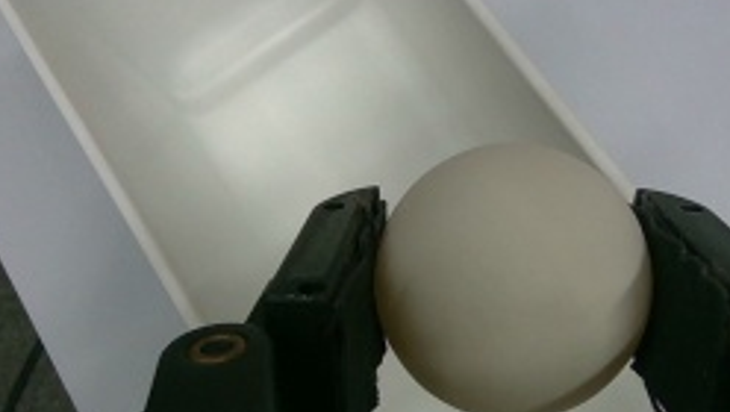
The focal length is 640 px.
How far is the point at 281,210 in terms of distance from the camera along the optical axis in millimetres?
245

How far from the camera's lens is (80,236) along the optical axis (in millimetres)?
268

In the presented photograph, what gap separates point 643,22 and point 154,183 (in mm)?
180

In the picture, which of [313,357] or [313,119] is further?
[313,119]

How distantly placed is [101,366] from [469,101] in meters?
0.17

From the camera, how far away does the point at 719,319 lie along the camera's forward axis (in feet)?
0.22

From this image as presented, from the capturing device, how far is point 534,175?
8.8 cm

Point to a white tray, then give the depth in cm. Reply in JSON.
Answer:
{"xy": [251, 57], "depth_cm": 26.3}

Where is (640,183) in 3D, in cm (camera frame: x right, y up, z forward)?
(9.8, 0.8, 21.7)

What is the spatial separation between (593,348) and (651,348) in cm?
1.4

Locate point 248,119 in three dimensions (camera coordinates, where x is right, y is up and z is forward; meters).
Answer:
(-0.044, 0.034, 0.258)

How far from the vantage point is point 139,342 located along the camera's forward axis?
0.25 metres

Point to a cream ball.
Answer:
(510, 278)

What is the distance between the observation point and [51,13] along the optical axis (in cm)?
20.0

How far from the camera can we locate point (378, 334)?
0.310ft

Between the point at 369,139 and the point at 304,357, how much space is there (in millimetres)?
173

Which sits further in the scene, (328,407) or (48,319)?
(48,319)

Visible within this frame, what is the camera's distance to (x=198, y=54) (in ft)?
0.86

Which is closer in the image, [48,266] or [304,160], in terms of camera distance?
[304,160]
